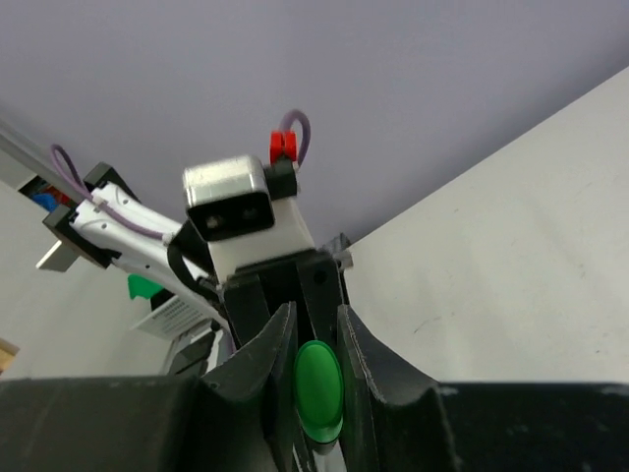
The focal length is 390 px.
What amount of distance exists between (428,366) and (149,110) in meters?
0.588

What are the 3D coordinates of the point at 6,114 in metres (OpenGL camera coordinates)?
(-0.532, 0.215, -0.643)

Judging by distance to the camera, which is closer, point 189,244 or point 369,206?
point 189,244

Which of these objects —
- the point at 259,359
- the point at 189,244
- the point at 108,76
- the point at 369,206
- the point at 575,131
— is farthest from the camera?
the point at 369,206

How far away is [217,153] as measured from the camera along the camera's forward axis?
0.694 metres

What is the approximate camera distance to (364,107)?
0.643 m

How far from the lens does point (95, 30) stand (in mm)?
569

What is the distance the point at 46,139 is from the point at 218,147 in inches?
11.88

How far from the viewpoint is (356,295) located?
0.662 meters

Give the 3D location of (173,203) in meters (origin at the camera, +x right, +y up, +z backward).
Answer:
(-0.293, 0.077, -0.758)

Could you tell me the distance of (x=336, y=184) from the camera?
0.732 metres

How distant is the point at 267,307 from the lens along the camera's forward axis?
0.692 ft

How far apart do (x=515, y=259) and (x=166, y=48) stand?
586mm

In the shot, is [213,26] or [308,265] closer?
[308,265]

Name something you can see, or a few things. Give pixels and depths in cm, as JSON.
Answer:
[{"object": "green cap", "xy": [319, 388], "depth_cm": 10.6}]

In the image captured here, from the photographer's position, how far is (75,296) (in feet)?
3.682

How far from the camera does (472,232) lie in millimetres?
568

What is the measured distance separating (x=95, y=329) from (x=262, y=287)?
111.2 cm
